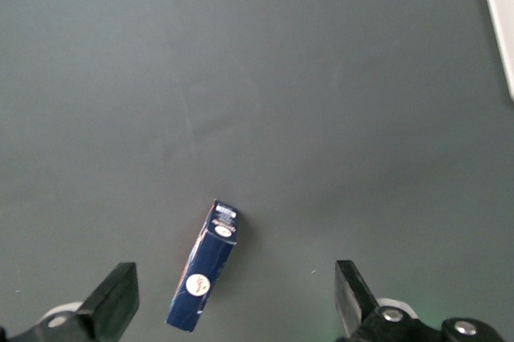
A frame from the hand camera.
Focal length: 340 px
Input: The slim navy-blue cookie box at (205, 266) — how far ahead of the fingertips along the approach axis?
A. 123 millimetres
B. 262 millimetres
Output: B
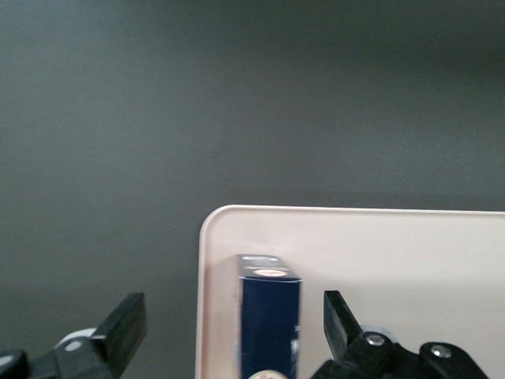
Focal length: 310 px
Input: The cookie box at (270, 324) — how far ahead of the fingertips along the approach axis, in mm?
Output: 18 millimetres
